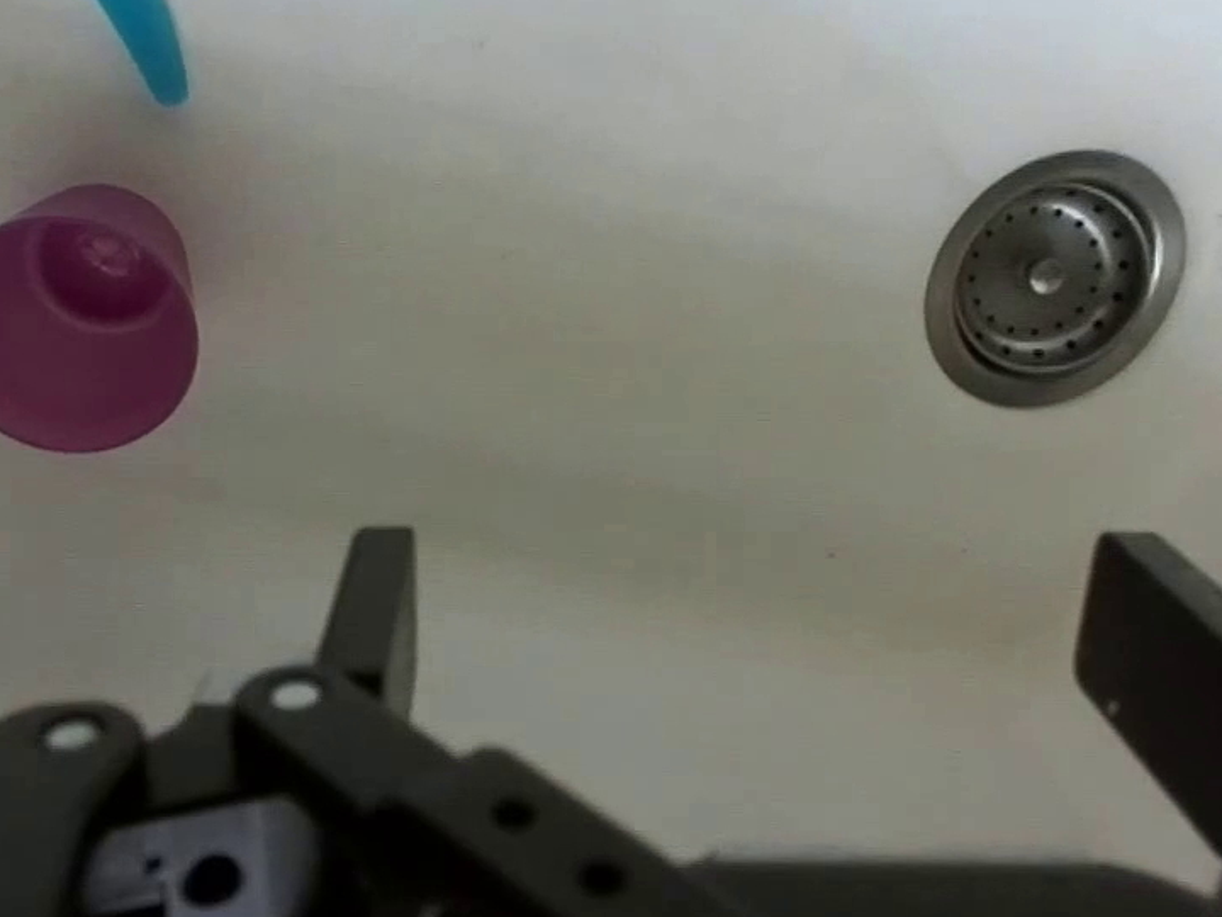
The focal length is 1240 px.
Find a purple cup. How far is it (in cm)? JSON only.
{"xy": [65, 320], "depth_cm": 45.5}
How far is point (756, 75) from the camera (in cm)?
45.2
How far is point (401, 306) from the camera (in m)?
0.475
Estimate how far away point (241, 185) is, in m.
0.446
